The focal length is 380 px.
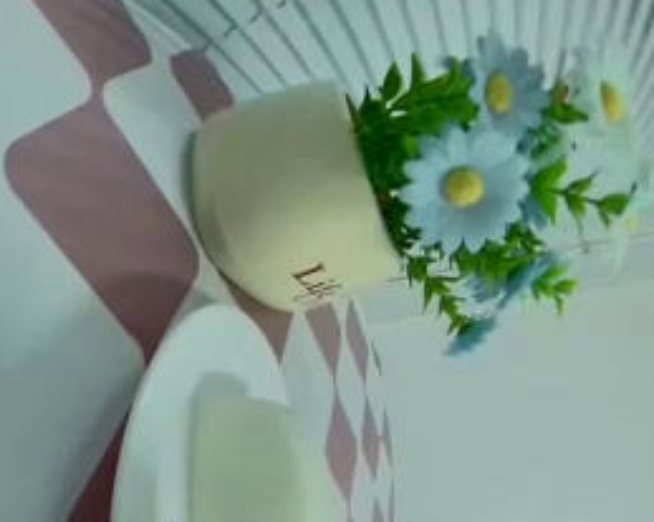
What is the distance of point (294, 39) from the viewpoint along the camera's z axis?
29.8 cm

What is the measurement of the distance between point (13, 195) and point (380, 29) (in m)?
0.307

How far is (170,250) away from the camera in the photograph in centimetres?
14.4

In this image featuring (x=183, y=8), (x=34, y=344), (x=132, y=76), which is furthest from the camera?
(x=183, y=8)

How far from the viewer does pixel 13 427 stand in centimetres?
6.1

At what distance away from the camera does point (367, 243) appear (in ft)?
0.565

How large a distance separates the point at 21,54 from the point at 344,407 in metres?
0.321

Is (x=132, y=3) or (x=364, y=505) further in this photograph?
(x=364, y=505)

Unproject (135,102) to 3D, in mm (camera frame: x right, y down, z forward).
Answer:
(-77, -75, 153)

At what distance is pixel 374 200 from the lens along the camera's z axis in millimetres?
164

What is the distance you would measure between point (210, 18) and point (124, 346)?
9.98 inches

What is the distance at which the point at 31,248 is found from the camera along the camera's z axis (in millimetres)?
83

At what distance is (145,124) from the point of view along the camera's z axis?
0.155 m

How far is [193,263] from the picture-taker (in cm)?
15.7

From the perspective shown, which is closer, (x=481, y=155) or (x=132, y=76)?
(x=481, y=155)

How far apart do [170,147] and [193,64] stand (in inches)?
3.37

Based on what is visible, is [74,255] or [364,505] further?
[364,505]

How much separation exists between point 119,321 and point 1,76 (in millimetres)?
89

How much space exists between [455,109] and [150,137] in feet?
0.399

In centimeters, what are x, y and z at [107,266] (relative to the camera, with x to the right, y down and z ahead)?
(-6.9, -0.1, 10.9)

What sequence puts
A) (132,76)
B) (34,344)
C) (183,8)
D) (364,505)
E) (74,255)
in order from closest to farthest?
(34,344)
(74,255)
(132,76)
(183,8)
(364,505)

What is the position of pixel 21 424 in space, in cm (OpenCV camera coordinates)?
(-7.0, 3.8, 6.4)

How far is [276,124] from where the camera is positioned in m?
0.169
